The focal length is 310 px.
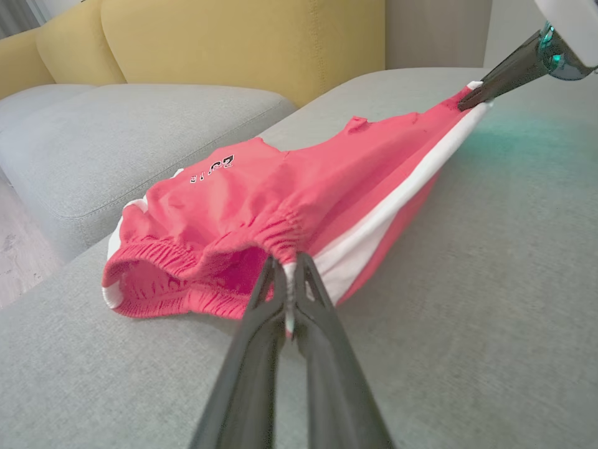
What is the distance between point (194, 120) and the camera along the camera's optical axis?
62.3 centimetres

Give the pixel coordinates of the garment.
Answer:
(262, 199)

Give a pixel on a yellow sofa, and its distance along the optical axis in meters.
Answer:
(237, 44), 0.790 meters

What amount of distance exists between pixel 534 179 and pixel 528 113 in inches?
5.54

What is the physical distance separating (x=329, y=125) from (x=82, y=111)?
0.826 metres

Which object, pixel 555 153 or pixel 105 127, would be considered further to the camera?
pixel 105 127

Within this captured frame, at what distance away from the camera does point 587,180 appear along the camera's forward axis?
0.847 ft

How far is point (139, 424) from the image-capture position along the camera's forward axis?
15.3 cm

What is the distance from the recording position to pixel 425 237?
0.225 m

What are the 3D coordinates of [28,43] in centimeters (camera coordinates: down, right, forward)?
(-115.3, -171.4, 183.7)

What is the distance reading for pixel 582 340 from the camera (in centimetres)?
16.3

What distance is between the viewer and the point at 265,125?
0.669 m

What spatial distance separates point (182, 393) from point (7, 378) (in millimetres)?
144

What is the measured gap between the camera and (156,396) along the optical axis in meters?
0.164

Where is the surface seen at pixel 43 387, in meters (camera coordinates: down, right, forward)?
(0.106, -0.166, 0.181)

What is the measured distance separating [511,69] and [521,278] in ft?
0.566

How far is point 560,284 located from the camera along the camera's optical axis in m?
0.188

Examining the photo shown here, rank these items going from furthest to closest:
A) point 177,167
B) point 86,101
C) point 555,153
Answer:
point 86,101 → point 177,167 → point 555,153

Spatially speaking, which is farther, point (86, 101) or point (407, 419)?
point (86, 101)
